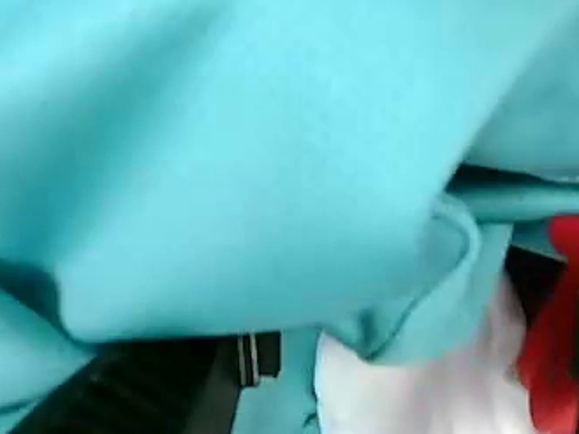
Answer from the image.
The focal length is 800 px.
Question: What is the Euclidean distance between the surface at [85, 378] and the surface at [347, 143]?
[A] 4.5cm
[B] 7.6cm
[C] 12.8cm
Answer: A

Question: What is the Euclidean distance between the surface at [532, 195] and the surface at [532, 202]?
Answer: 0.1cm

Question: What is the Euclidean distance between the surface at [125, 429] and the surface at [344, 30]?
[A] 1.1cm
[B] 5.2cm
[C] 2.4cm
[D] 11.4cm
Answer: B

